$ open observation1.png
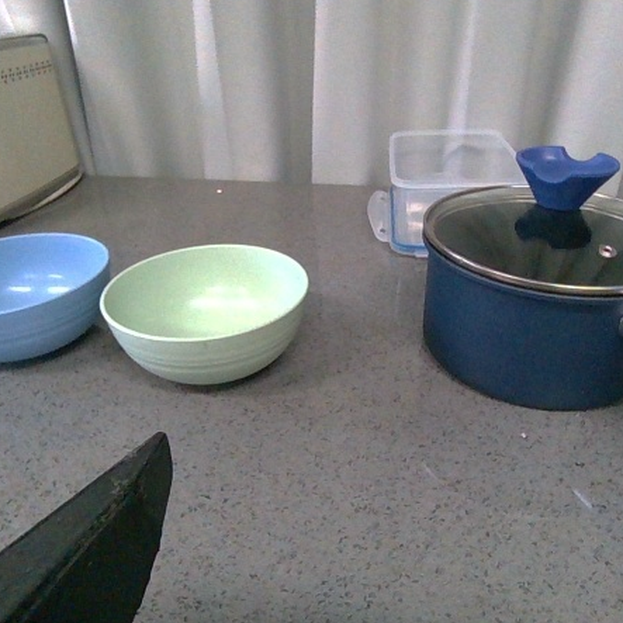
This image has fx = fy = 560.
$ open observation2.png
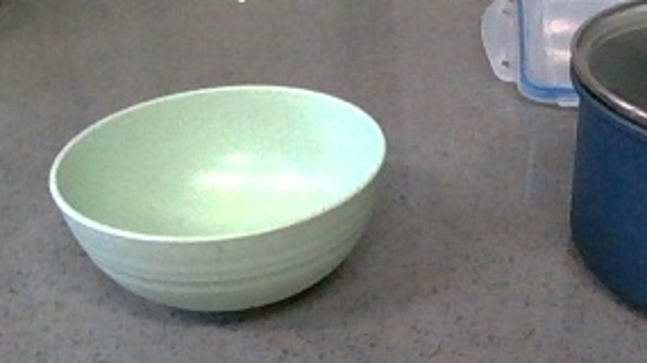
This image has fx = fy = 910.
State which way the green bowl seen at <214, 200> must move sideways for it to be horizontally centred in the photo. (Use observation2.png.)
right
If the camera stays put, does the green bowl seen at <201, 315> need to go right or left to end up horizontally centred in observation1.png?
right
